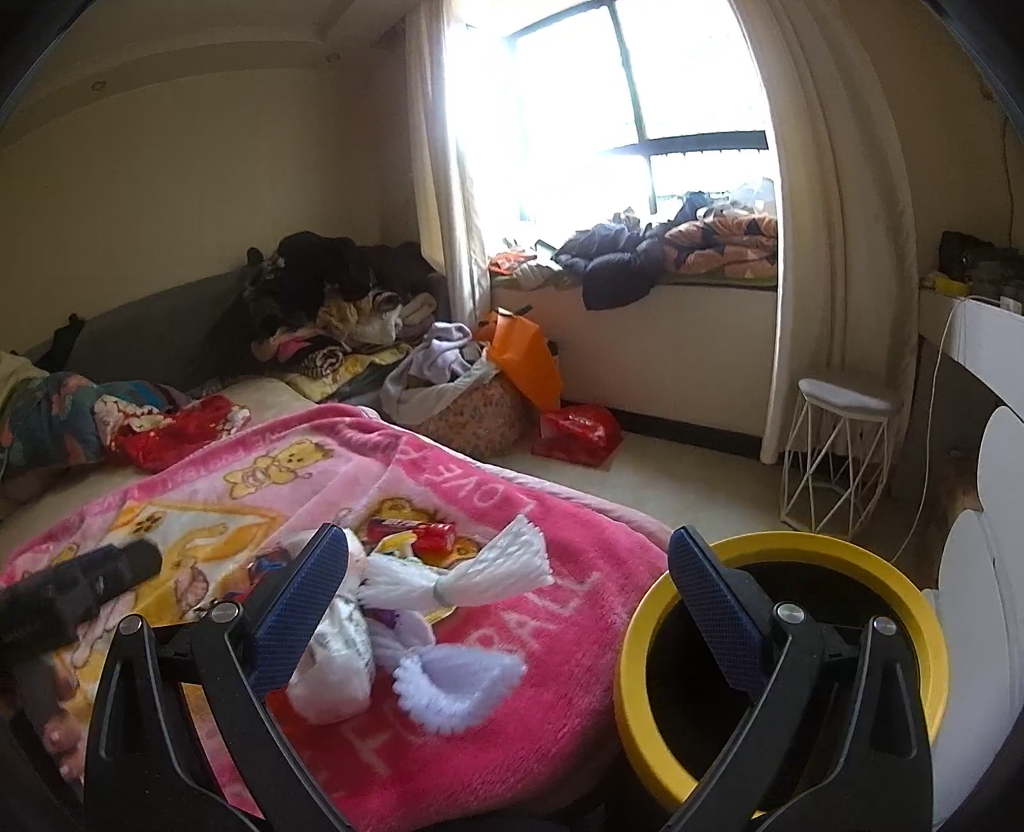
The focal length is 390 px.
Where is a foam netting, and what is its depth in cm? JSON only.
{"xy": [474, 576], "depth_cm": 22.9}
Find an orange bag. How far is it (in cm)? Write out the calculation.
Location: (525, 359)
Edges: (493, 322), (561, 392)
Apparent size = √((561 − 493)² + (392 − 322)²) = 98 px
True size ≈ 41.6 cm
Distance from the camera = focal length × true size / apparent size = 390 × 41.6 / 98 = 165.6 cm
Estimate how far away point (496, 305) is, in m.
1.967
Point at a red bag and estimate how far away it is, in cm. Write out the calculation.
Location: (576, 429)
Edges: (538, 426), (622, 441)
Apparent size = √((622 − 538)² + (441 − 426)²) = 85 px
True size ≈ 36.4 cm
Distance from the camera = focal length × true size / apparent size = 390 × 36.4 / 85 = 167.0 cm
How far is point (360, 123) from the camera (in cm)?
215.3
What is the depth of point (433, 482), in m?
0.470
